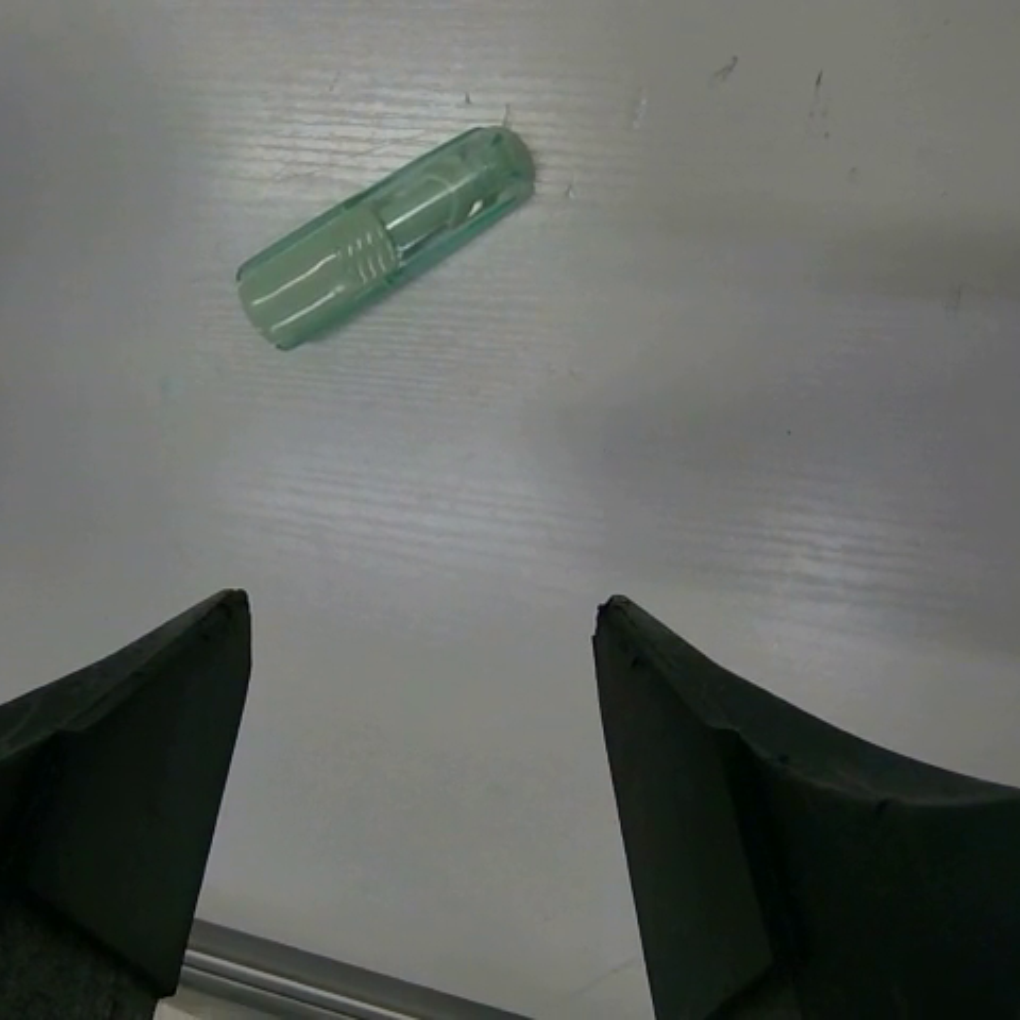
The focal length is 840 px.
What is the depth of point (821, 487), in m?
0.215
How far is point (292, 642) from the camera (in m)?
0.291
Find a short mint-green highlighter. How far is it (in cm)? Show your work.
Position in the image: (379, 239)
Endpoints: (249, 318), (528, 151)
Size in the image = √((528 - 249)² + (318 - 151)²) = 325 px
True size ≈ 8.7 cm
Distance = focal length · true size / size in the image = 840 · 8.7 / 325 = 22.5 cm
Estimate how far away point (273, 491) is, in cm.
26.8
